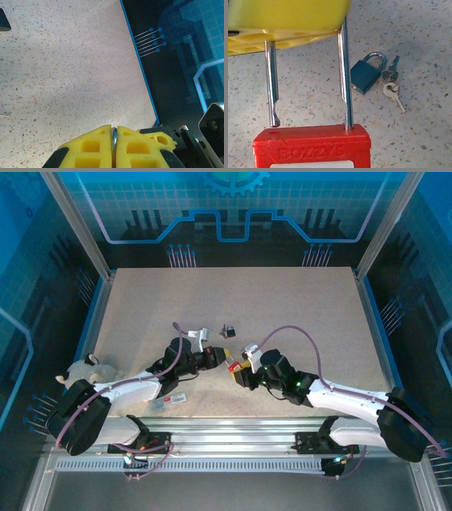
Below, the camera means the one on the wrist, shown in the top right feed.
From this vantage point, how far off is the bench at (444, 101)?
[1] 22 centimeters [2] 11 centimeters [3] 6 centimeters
1
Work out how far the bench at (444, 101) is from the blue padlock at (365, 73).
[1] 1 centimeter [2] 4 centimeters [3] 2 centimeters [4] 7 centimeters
4
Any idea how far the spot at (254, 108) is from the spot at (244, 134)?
3 centimeters
